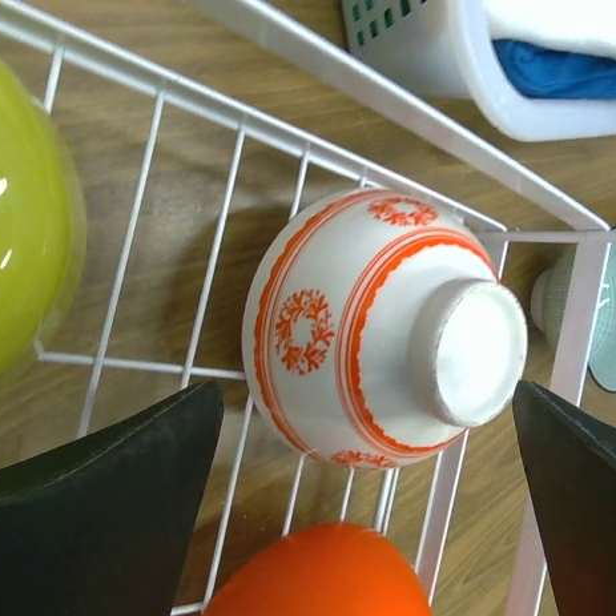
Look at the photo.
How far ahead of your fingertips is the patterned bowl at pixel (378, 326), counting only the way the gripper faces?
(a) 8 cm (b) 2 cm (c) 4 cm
b
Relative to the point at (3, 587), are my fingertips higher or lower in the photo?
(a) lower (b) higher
b
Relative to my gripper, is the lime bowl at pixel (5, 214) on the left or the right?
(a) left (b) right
a
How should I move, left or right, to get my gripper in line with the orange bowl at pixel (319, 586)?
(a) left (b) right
a
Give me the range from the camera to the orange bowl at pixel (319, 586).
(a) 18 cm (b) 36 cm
a
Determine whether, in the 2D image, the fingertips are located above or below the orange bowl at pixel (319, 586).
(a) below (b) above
b
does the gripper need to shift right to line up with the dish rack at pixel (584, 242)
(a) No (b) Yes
b
